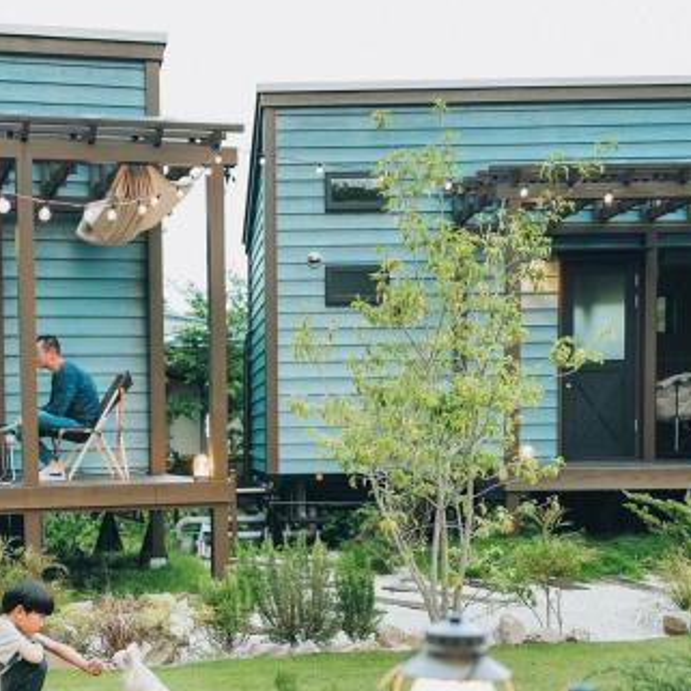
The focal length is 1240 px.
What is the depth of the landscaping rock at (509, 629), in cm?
782.8
